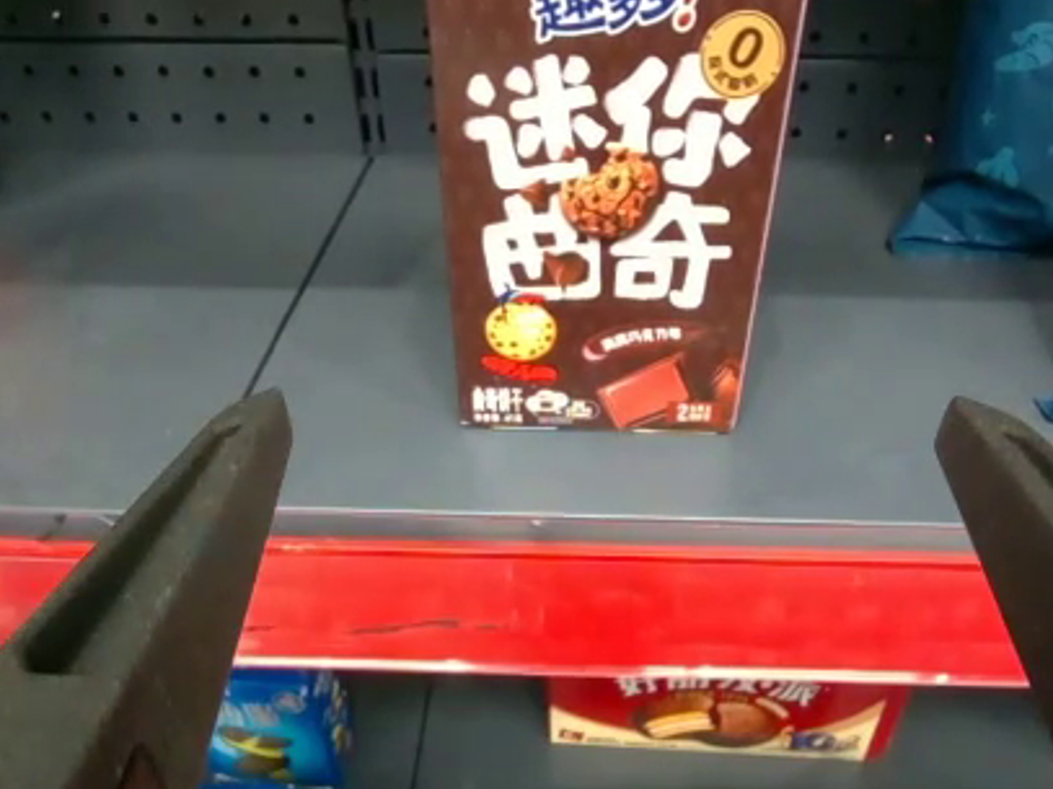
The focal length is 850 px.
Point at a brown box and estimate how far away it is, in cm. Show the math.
Pixel: (604, 216)
Opposite edges: (443, 206), (769, 206)
Size in pixels = 769 − 443 = 326 px
True size ≈ 9.6 cm
Distance from the camera = focal length × true size ÷ size in pixels = 850 × 9.6 ÷ 326 = 25.0 cm
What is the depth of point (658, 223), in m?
0.252
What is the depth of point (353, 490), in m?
0.266
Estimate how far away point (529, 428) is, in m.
0.295
